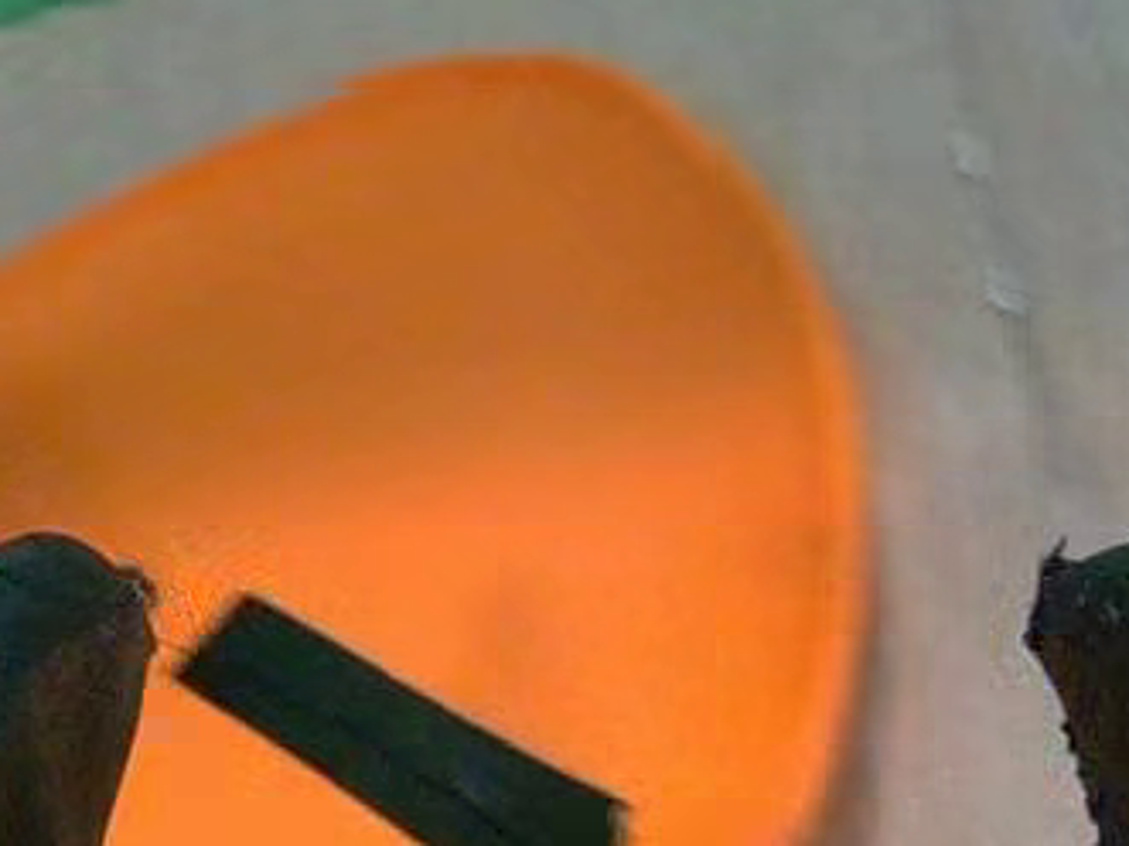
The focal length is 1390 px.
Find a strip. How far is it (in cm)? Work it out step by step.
Position in the image: (407, 752)
Endpoints: (372, 809), (432, 701)
Size in pixels = √((432 - 372)² + (809 - 701)²) = 124 px
Actual size ≈ 1.7 cm
Distance = focal length · actual size / size in pixels = 1390 · 1.7 / 124 = 19.1 cm
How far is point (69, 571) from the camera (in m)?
0.09
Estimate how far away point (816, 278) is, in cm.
24.4
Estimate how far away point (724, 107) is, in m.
0.29
